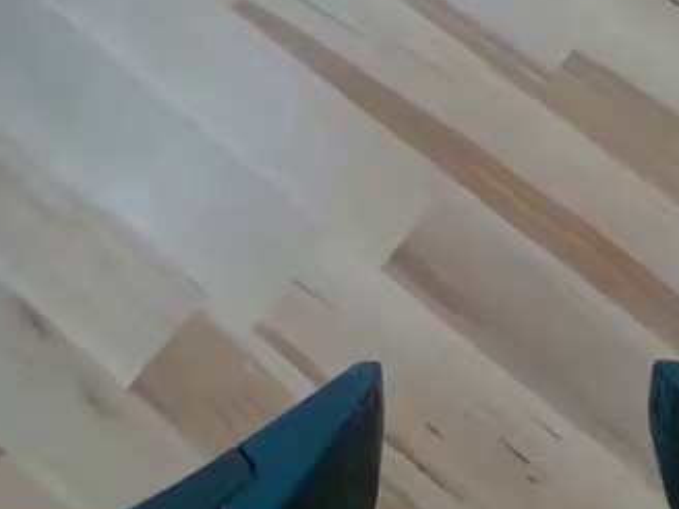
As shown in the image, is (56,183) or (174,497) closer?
(174,497)

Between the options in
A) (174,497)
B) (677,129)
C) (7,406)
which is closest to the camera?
(174,497)

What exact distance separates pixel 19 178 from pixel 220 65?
8.6 cm

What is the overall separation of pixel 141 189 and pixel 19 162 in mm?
49

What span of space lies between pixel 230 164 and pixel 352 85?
55mm

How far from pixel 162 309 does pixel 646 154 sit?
0.618ft

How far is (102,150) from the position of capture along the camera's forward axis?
0.899 ft

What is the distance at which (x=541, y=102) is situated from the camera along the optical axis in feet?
0.81

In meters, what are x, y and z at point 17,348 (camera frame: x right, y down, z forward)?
(-0.114, 0.035, 0.265)

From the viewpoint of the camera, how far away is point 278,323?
250mm

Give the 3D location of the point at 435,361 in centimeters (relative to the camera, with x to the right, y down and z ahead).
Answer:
(3.5, 3.8, 23.8)

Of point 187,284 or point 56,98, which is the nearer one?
point 187,284

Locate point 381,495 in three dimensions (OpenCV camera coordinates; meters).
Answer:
(0.015, 0.084, 0.233)

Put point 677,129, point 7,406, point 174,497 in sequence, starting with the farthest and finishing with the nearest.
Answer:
point 7,406
point 677,129
point 174,497

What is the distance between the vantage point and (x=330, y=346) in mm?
245

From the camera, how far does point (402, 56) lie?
0.26 metres

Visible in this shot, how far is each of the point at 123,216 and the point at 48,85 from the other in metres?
0.06

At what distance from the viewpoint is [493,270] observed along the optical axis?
0.788ft

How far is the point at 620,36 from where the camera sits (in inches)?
9.74

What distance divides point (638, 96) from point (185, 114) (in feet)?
0.57

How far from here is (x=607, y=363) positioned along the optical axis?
0.745 feet

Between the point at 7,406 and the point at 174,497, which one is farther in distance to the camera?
the point at 7,406

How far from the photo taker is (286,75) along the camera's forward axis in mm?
267
